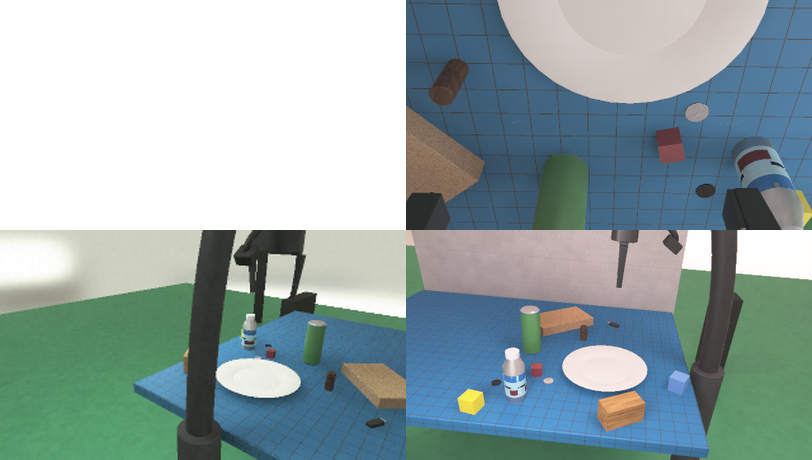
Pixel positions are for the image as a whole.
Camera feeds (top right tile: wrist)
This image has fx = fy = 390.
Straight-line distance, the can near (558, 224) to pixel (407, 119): 191 mm.
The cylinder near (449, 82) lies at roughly 350 mm from the camera.
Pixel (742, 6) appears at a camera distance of 333 mm.
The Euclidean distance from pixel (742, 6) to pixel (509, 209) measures 377 mm.
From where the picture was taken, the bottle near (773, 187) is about 388 mm away.
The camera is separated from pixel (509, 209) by 524 mm.
